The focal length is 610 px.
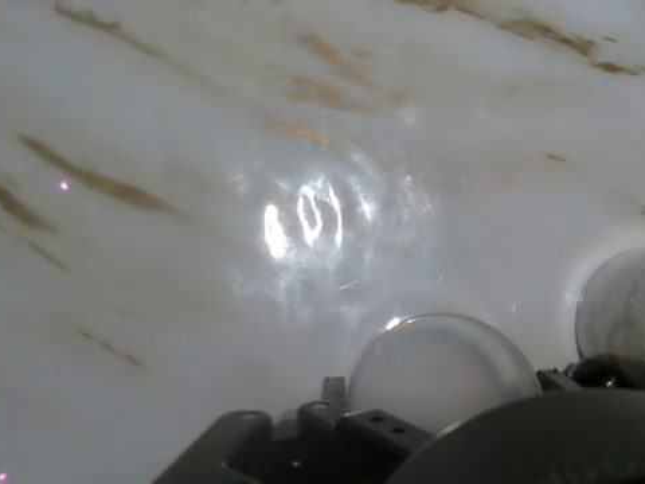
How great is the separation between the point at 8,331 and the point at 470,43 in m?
0.222

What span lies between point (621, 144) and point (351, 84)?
11.6cm

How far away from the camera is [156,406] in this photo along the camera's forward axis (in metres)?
0.238

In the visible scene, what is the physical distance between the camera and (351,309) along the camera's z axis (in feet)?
0.796

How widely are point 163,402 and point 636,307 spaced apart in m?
0.174

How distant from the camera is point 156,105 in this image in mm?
255

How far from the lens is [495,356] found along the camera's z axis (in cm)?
21.5

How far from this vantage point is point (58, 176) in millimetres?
251

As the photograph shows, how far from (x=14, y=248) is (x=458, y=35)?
20.3 centimetres

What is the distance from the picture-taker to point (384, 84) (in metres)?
0.256

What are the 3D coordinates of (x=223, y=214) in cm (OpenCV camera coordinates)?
(-4.0, -1.1, 24.9)

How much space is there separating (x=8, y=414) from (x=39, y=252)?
0.063 m

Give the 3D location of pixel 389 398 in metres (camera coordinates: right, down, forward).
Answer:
(0.023, 0.055, 0.214)

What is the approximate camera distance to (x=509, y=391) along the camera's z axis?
0.211 m

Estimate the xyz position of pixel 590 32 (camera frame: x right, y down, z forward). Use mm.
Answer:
(115, -89, 259)

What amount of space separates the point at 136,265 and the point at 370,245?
9.4 cm

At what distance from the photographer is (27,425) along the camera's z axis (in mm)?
237

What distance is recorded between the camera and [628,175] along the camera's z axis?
250 millimetres
